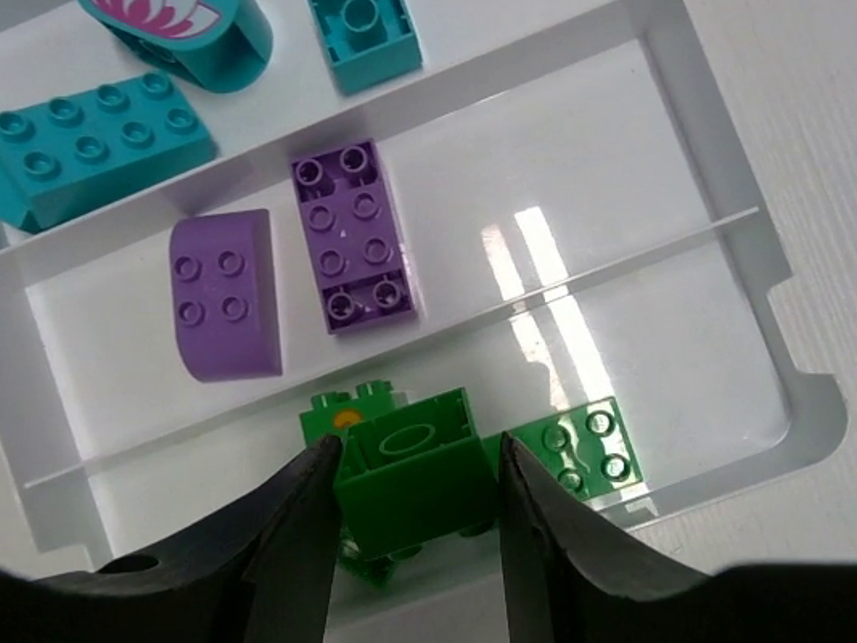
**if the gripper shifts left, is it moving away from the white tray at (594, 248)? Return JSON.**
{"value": true}

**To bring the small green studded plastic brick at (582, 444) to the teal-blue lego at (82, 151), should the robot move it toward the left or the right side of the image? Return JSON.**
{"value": "left"}

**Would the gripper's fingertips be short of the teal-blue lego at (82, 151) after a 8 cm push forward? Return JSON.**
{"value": true}

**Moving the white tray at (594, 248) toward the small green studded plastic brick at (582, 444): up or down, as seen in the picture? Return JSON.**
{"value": "down"}

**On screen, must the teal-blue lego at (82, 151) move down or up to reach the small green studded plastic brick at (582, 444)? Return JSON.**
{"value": "down"}

